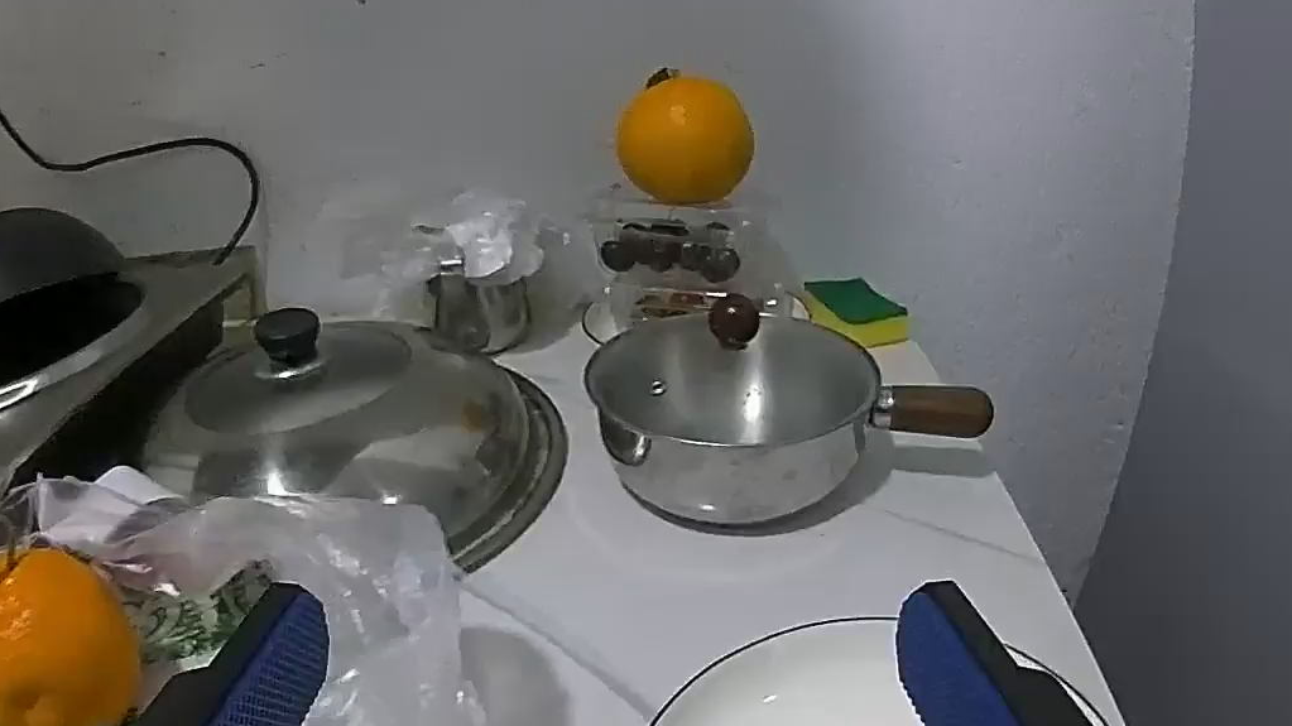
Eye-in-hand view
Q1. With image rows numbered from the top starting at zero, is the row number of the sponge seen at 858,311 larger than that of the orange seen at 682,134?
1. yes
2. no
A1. 1

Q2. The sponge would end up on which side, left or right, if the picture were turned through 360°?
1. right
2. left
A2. 1

